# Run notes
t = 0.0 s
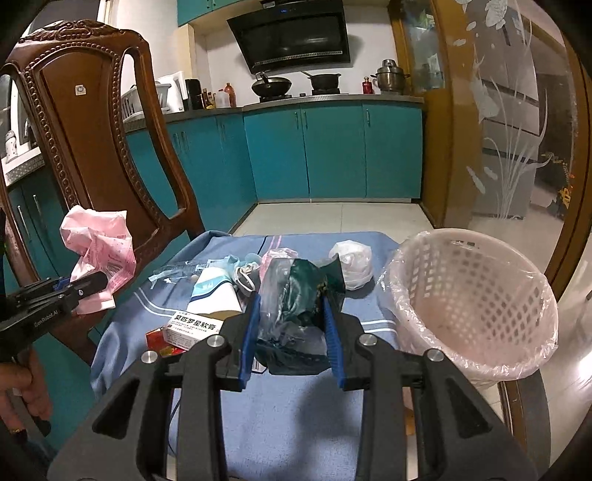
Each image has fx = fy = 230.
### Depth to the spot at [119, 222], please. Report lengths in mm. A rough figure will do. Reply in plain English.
Roughly 194 mm.

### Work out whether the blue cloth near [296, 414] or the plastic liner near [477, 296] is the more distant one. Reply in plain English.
The plastic liner is further.

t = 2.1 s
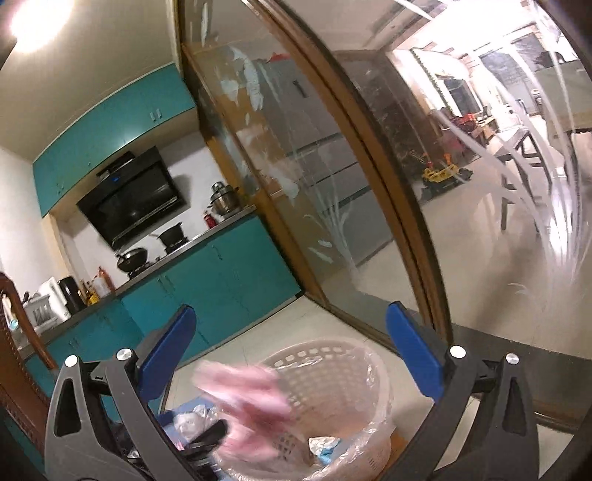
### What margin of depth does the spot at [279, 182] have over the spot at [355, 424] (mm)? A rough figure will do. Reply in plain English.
The spot at [279, 182] is farther by 640 mm.

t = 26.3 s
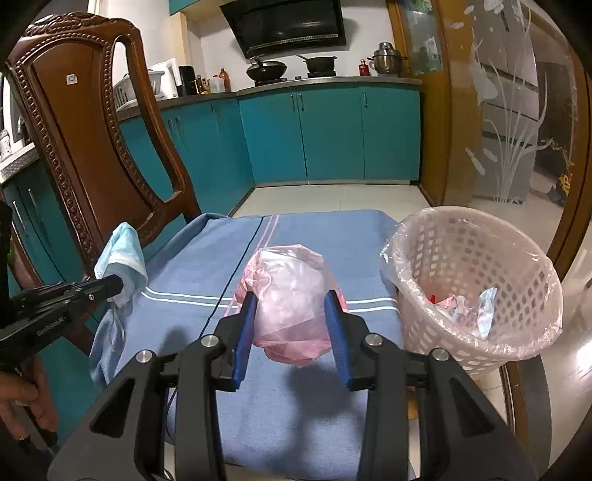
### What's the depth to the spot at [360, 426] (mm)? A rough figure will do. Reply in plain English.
Its depth is about 144 mm.

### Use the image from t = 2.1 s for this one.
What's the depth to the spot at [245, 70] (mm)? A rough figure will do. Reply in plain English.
Around 631 mm.

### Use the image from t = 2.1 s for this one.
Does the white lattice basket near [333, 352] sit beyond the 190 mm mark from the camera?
Yep.

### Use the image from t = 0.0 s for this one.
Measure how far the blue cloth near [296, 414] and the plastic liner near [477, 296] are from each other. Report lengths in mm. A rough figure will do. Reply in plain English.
Around 375 mm.

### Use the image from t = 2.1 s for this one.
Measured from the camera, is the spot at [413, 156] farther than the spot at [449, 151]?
Yep.

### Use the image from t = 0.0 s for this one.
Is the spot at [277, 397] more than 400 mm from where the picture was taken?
Nope.

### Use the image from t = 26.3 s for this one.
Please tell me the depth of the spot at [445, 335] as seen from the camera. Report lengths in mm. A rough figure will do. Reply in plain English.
Its depth is about 158 mm.

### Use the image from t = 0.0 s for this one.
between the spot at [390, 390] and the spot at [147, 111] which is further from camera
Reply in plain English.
I think the spot at [147, 111].

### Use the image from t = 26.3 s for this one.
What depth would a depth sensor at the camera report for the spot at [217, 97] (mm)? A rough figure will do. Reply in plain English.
1123 mm.

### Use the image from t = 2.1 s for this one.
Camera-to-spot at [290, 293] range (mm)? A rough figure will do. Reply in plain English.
Close to 1737 mm.

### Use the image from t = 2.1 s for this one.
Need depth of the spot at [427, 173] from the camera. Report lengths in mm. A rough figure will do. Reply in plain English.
About 341 mm from the camera.

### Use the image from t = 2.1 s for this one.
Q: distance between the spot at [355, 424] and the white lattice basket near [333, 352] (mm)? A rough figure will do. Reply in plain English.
Somewhere around 196 mm.

